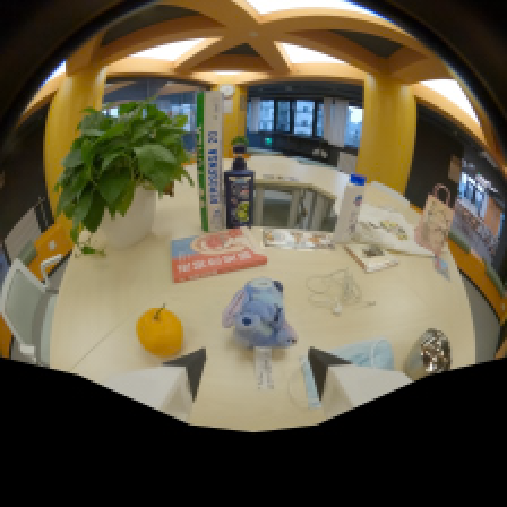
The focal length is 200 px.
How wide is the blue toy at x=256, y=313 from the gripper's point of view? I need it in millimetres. 84
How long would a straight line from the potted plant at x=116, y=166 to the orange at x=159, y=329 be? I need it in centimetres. 31.3
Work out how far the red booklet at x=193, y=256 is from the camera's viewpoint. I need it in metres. 0.440
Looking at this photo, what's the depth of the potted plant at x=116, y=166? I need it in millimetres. 287
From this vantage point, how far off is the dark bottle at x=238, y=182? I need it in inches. 18.6
